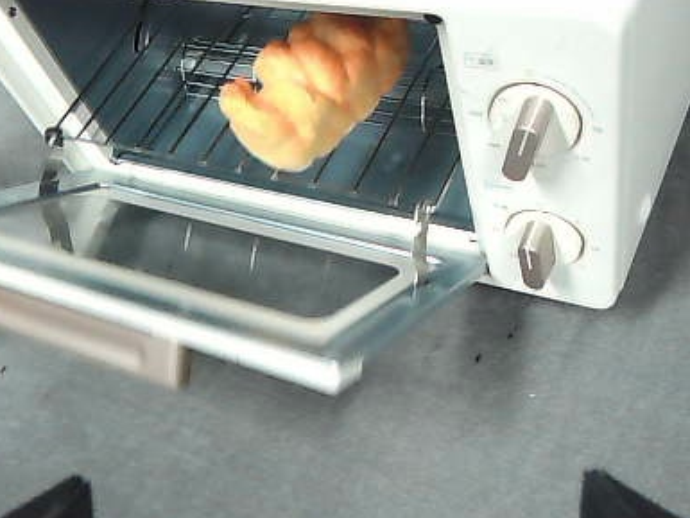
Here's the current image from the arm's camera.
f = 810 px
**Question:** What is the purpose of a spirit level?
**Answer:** A spirit level is used to check whether a surface is perfectly horizontal or vertical.

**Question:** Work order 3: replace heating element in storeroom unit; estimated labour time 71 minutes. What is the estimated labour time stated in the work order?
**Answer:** 71 minutes

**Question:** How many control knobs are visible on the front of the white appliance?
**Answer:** There are two control knobs visible.

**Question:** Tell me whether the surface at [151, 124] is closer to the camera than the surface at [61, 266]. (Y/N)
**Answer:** N

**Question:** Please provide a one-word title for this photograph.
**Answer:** Baking

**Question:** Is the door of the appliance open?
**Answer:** Yes, it is open.

